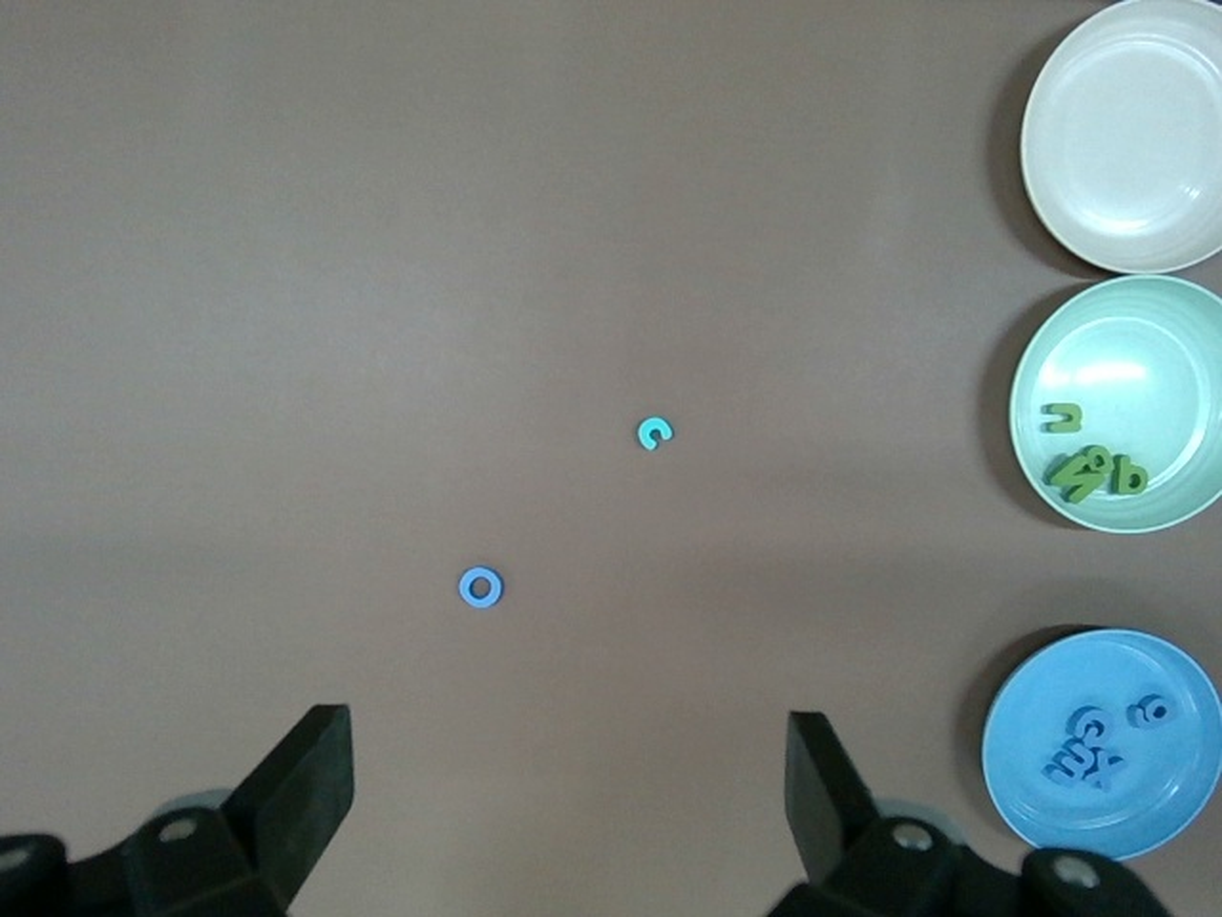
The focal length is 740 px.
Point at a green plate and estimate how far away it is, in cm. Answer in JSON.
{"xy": [1127, 358], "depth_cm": 57.6}
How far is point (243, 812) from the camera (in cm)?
11.6
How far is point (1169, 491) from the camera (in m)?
0.583
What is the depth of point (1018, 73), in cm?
55.8
